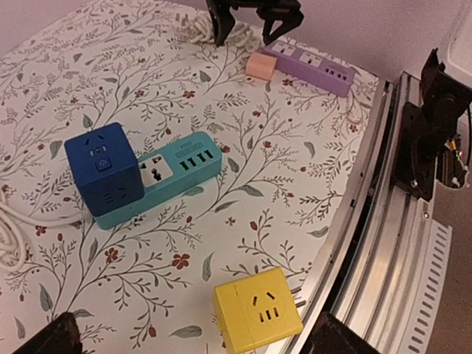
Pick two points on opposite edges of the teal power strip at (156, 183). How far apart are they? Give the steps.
Real span ≈ 5.6 cm
Endpoints: (143, 156), (166, 201)
Apparent span = sqrt((166 - 143)^2 + (201 - 156)^2) = 51 px
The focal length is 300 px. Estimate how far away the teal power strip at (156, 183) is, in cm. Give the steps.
Distance = focal length * real span / apparent span = 300 * 5.6 / 51 = 32.9 cm
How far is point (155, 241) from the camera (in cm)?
31.1
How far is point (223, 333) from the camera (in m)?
0.24
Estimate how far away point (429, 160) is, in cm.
35.3
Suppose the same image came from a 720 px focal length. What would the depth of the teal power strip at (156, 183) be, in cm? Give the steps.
Distance = focal length * real span / apparent span = 720 * 5.6 / 51 = 79.1 cm
